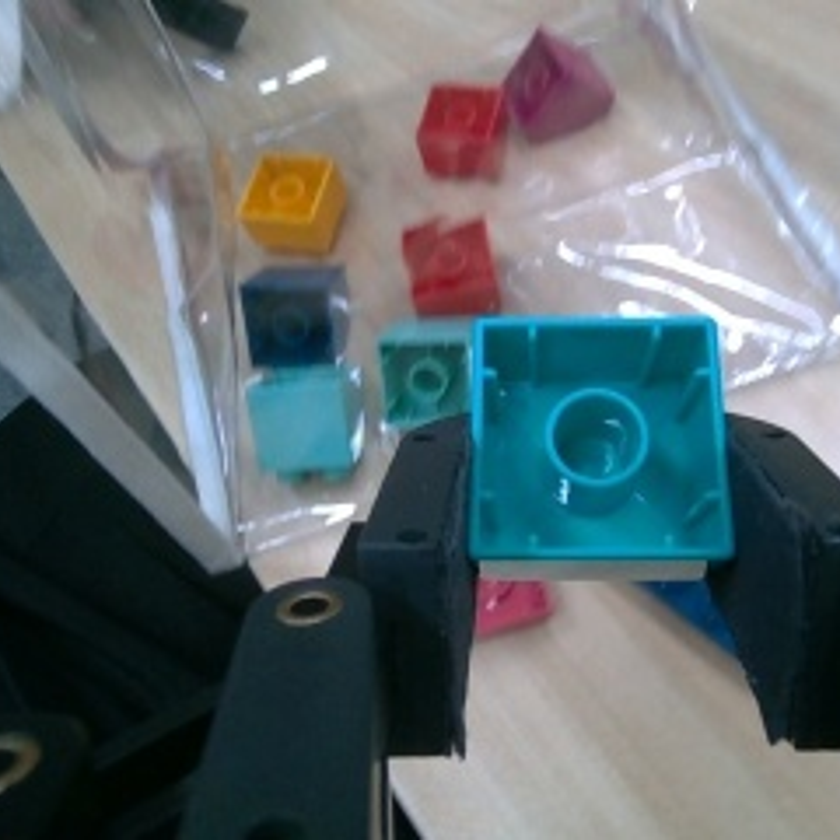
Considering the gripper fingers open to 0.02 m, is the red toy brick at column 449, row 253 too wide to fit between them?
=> yes
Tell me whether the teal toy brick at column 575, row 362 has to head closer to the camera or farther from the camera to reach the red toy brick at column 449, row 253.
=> farther
